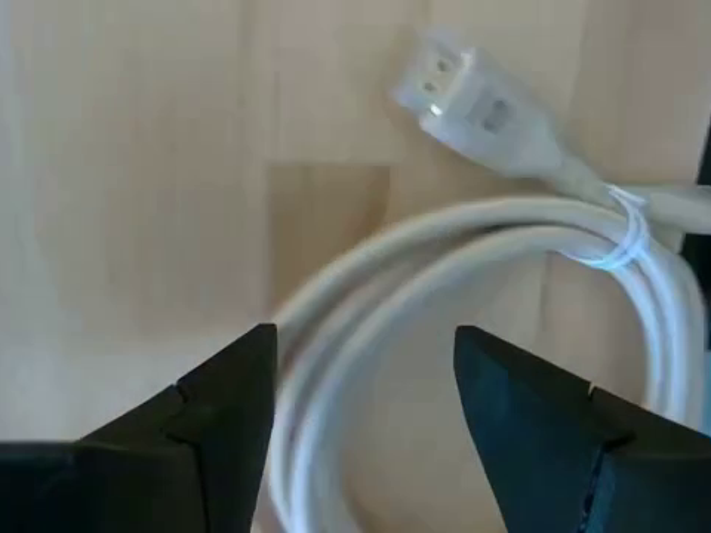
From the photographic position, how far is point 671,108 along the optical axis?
5.44 inches

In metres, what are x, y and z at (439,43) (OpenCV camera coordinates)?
(0.018, -0.049, 0.106)

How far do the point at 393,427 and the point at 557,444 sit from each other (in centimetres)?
7.0

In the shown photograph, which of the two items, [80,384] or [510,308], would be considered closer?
[80,384]

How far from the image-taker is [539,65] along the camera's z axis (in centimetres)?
12.1

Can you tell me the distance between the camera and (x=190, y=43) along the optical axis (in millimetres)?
94

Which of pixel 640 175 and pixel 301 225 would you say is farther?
pixel 640 175

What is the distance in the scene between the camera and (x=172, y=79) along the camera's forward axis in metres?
0.095

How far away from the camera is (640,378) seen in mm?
153

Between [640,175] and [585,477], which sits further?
[640,175]

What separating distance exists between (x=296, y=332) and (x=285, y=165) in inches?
1.53

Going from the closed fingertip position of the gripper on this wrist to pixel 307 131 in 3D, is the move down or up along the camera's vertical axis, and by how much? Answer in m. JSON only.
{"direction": "up", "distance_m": 0.050}

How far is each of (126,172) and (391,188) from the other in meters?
0.060

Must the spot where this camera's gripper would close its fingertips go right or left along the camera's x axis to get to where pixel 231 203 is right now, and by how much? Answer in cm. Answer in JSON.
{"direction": "left", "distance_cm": 3.0}

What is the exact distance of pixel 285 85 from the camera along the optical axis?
103 millimetres

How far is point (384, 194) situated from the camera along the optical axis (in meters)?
0.117

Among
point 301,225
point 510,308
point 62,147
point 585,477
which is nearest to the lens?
point 585,477

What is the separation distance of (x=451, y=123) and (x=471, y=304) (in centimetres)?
4.9

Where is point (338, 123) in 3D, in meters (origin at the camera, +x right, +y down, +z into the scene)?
(-0.004, -0.032, 0.109)

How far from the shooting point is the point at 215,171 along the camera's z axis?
10.3cm

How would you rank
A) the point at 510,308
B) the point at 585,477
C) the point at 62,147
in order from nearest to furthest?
the point at 585,477
the point at 62,147
the point at 510,308

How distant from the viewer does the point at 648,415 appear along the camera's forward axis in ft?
0.226

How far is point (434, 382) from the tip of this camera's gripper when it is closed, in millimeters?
33

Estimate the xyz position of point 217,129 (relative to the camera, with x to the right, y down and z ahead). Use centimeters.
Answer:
(-3.0, -2.9, 10.0)

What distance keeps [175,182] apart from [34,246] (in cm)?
3.2

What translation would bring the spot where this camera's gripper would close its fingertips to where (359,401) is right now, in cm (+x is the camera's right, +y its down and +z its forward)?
(-0.2, 1.6, 1.6)

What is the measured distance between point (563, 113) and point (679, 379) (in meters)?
0.084
